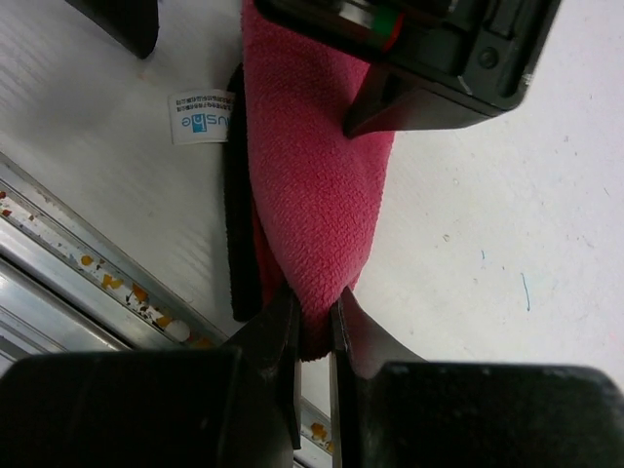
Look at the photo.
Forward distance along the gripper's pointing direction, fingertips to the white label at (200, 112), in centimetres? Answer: It's 5.7 cm.
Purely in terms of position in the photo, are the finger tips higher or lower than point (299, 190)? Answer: The finger tips are lower in the photo.
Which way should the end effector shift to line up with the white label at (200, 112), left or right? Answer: Left, that's it.
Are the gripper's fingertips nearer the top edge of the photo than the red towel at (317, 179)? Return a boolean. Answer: False.
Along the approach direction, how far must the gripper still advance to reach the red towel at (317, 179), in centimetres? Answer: Approx. 1.9 cm.
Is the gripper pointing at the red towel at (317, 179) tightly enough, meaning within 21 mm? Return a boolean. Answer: False
